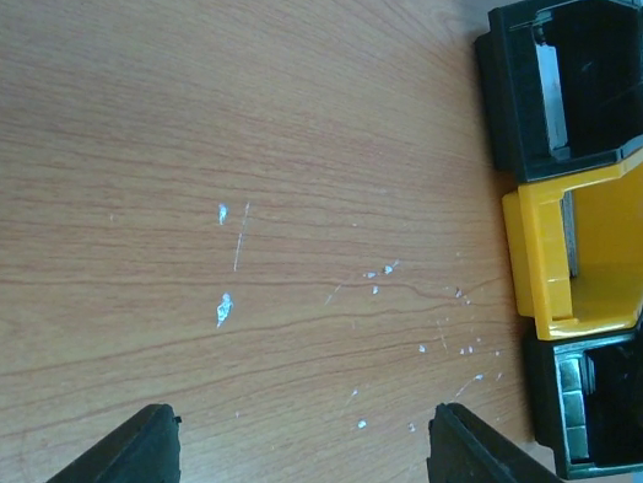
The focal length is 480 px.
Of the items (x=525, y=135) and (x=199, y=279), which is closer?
(x=199, y=279)

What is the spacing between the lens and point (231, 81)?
20.2cm

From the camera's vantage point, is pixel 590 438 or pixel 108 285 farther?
pixel 590 438

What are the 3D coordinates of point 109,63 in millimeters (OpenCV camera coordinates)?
(-73, -61, 163)

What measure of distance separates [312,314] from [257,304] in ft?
0.112

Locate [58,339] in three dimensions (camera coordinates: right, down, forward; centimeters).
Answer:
(-8.3, 3.1, 14.5)

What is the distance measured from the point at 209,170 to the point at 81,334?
78 mm

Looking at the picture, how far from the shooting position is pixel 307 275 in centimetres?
22.8

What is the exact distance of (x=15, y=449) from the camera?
0.438 feet

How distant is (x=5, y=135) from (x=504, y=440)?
0.151 meters

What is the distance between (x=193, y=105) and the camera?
187mm

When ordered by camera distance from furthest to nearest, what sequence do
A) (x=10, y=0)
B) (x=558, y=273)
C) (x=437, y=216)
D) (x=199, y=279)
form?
(x=558, y=273), (x=437, y=216), (x=199, y=279), (x=10, y=0)

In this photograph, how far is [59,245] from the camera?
0.482 ft

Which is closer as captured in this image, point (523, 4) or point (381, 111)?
point (381, 111)

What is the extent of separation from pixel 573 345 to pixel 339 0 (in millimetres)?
308

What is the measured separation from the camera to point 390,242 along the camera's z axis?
27.9 centimetres

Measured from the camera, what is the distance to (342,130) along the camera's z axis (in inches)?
9.98

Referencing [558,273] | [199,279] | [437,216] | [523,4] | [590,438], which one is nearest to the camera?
[199,279]

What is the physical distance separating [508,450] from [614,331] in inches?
14.68

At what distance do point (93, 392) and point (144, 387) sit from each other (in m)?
0.018

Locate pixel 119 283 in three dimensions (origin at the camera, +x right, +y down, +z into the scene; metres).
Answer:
(-0.069, 0.014, 0.160)

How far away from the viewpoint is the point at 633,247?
48.3cm

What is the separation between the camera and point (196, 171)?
186 mm
